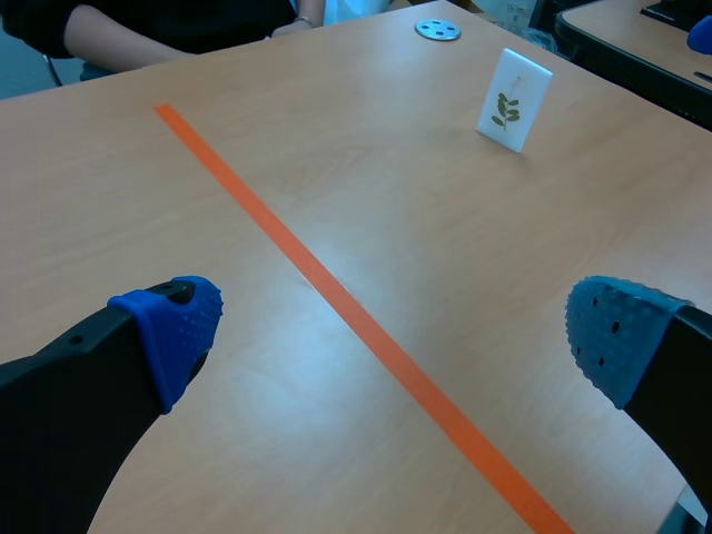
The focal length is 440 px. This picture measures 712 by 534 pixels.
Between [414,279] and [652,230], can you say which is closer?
[414,279]

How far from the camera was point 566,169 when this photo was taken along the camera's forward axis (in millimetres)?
499

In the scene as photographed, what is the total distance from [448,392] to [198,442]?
172mm

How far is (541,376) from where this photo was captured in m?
0.33

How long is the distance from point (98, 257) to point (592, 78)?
2.288 ft

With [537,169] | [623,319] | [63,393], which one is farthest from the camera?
[537,169]

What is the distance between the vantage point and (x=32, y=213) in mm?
381

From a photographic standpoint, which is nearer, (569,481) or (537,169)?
(569,481)

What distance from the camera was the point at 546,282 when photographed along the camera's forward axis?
0.39 meters

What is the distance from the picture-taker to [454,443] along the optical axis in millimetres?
291

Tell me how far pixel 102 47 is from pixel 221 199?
0.51 meters

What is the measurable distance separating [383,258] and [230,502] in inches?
8.69

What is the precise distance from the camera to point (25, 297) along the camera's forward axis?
32.9cm

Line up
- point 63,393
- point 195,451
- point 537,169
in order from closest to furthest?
point 63,393, point 195,451, point 537,169

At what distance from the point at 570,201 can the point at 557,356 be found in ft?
0.66

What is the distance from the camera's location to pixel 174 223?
390 mm

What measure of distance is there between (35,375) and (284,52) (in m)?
0.64

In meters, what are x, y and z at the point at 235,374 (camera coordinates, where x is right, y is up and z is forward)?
(-0.087, -0.069, 0.307)

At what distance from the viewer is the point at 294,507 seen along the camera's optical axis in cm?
25.8

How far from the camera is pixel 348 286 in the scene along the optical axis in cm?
36.5

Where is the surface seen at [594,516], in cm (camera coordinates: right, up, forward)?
(14.7, -15.0, 27.0)

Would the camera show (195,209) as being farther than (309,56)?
No

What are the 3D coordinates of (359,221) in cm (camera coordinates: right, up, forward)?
(0.0, 5.1, 41.3)
